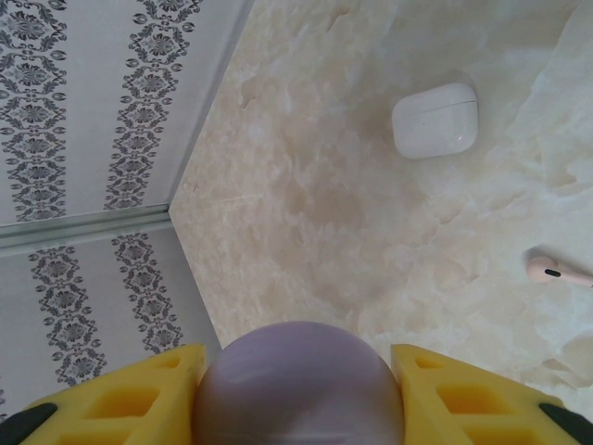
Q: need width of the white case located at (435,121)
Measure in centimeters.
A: 5.7 centimeters
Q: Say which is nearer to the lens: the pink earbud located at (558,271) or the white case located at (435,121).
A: the pink earbud
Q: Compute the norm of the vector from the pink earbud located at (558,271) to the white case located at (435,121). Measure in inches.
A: 4.6 inches
